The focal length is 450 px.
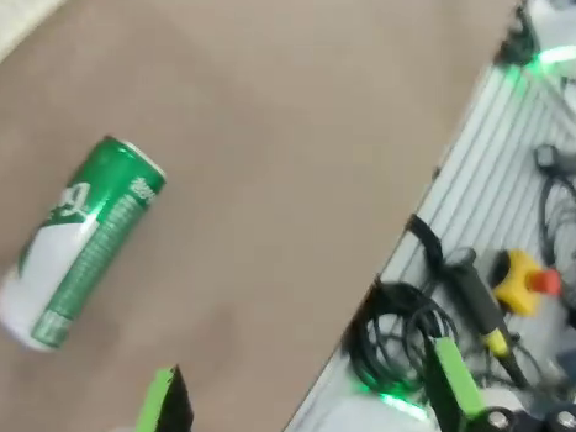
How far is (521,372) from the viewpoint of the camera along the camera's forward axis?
23.95 inches

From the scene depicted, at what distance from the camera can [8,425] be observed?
0.25m

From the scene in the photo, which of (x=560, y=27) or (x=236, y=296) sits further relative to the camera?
(x=560, y=27)

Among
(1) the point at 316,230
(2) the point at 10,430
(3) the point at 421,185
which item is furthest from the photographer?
(3) the point at 421,185

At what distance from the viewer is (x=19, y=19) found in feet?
0.81

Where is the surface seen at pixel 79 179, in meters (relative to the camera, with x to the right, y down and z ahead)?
(-0.125, -0.022, 0.248)

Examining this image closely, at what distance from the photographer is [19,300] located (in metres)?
0.22

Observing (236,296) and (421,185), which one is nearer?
(236,296)

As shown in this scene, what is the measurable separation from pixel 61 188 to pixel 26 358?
4.76 inches

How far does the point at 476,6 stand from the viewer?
1.598ft

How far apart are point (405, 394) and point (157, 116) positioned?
0.42m

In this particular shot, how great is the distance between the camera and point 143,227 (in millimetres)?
305

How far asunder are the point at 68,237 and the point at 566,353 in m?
0.83

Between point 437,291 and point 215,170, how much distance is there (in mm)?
395

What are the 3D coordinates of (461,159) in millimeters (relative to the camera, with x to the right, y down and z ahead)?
(263, -86, 640)

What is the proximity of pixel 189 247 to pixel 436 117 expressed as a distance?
28.0 centimetres

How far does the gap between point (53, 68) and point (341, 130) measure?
0.788 ft

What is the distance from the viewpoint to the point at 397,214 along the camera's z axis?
40.3cm

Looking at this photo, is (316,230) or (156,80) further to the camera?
(316,230)

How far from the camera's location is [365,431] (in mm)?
457

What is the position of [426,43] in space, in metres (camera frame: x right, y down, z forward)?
(0.147, -0.185, 0.439)

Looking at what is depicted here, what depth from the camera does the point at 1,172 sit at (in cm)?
26.3

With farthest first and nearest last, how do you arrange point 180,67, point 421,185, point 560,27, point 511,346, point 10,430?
1. point 560,27
2. point 511,346
3. point 421,185
4. point 180,67
5. point 10,430
